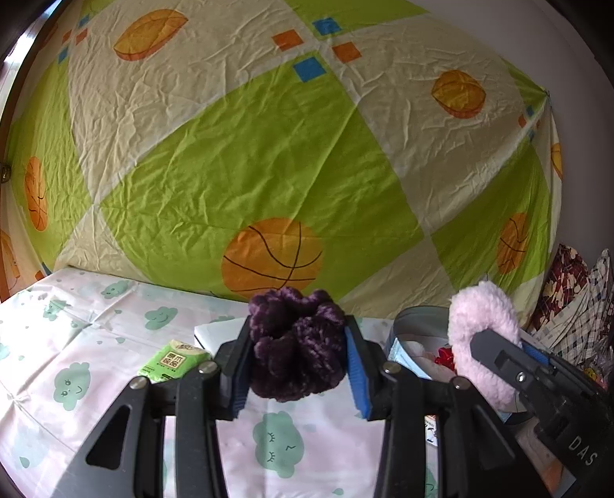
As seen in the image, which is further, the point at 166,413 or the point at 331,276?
the point at 331,276

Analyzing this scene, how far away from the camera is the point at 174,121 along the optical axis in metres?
0.27

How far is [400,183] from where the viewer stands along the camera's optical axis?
0.34m

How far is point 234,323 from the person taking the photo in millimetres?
284

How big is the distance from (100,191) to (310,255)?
365 mm

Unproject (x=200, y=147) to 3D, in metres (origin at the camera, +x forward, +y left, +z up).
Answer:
(0.285, 0.145, 0.142)

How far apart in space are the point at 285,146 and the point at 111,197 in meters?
0.29

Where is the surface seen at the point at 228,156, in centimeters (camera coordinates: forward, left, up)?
(29.6, 10.4, 12.6)

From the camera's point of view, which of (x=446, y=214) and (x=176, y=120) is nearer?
(x=176, y=120)

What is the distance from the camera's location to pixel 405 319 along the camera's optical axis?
13.56 inches

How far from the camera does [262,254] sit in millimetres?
342

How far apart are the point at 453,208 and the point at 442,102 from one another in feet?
0.63

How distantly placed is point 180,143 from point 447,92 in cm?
45.1

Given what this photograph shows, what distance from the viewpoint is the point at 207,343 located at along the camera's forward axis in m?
0.23

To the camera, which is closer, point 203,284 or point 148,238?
point 148,238

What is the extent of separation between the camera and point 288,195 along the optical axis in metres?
0.32

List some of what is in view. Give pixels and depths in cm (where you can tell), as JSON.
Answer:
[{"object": "green tissue pack", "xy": [171, 362], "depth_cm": 18.4}, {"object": "purple scrunchie", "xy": [297, 342], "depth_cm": 9.8}, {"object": "cloud-print sheet", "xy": [71, 346]}]

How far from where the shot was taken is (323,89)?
0.29m
